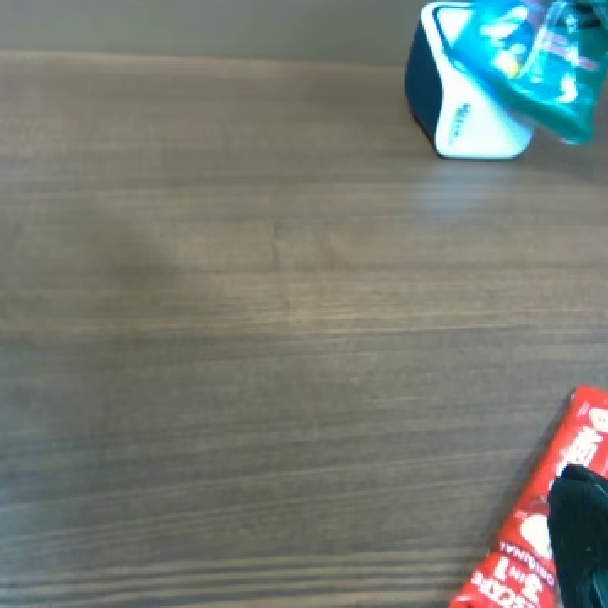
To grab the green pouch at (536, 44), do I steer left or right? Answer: right
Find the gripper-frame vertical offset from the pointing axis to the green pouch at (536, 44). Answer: You'd move 2.7 inches up.
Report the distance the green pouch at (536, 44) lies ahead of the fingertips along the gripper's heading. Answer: 15.2 inches along the approach axis.
